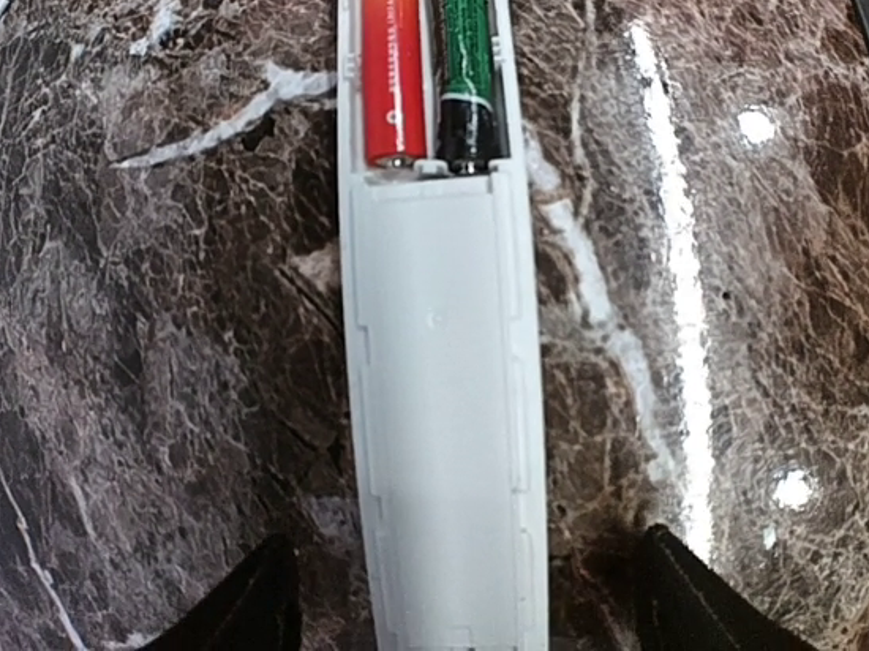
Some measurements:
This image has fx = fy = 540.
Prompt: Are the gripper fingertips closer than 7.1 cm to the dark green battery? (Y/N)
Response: N

